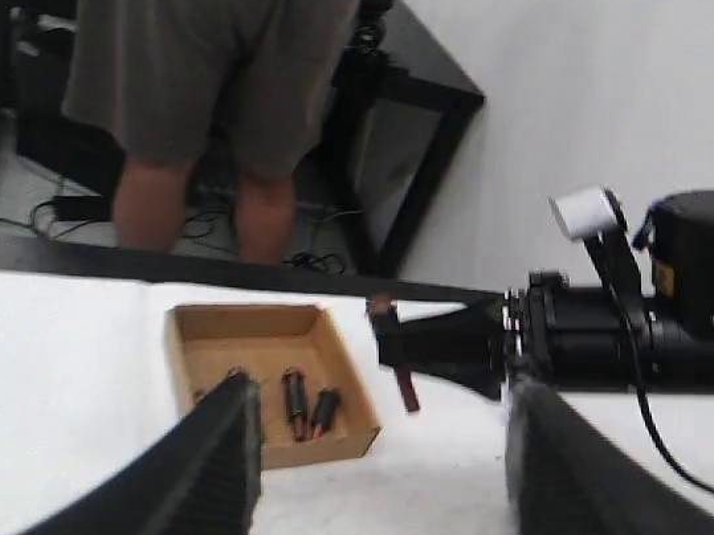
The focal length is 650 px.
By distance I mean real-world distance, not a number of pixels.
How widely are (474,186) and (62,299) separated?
3.046 feet

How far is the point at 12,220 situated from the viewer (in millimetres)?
1582

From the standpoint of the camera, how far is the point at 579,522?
8.4 centimetres

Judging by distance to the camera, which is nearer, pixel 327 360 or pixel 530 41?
pixel 327 360

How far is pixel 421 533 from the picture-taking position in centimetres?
50.2

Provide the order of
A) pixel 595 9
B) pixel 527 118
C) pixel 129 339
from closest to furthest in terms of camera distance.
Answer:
pixel 129 339 → pixel 595 9 → pixel 527 118

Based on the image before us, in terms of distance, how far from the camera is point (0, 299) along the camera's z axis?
1.796ft

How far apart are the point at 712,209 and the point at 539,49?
92.7 cm

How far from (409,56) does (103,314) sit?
0.936 metres

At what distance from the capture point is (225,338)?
585 millimetres

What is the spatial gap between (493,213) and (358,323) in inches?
27.33

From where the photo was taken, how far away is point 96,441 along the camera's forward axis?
0.480 m

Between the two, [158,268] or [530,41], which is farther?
[530,41]

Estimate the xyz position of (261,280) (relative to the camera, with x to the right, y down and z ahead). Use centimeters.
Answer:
(-9.9, 1.3, 68.5)

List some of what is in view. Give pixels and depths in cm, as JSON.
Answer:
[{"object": "box", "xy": [351, 441], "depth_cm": 51.4}]

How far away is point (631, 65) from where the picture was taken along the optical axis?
3.199ft

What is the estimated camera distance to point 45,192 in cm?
168.3

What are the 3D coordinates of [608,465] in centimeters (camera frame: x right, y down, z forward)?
(3.3, 2.6, 8.6)
